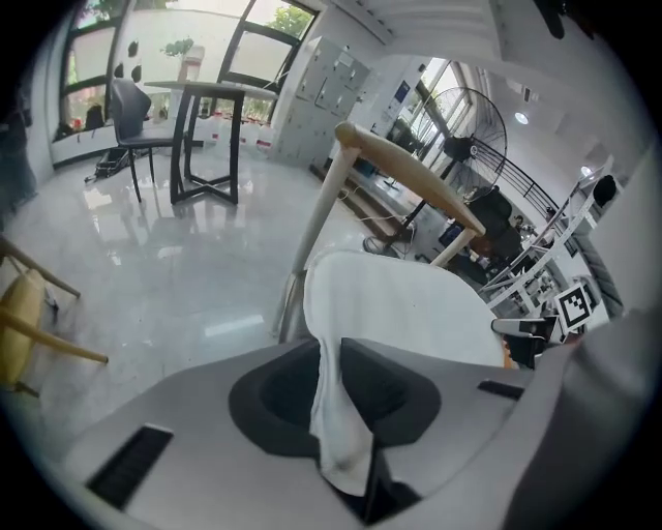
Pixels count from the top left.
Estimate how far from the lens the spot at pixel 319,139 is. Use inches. About 85.6 inches from the camera.
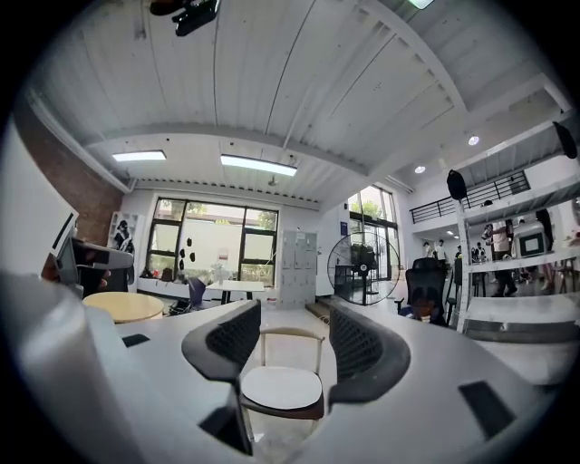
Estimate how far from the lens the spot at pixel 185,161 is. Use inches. About 91.4 inches from the camera.
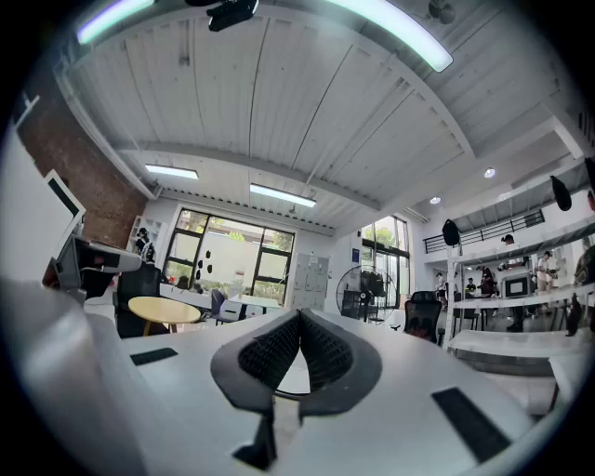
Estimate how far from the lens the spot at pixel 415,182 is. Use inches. About 82.1 inches from the camera.
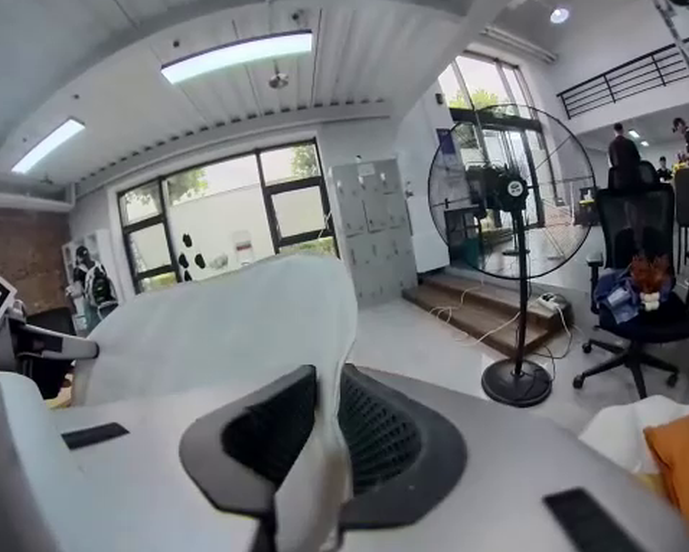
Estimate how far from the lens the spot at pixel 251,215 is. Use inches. About 130.5 inches from the camera.
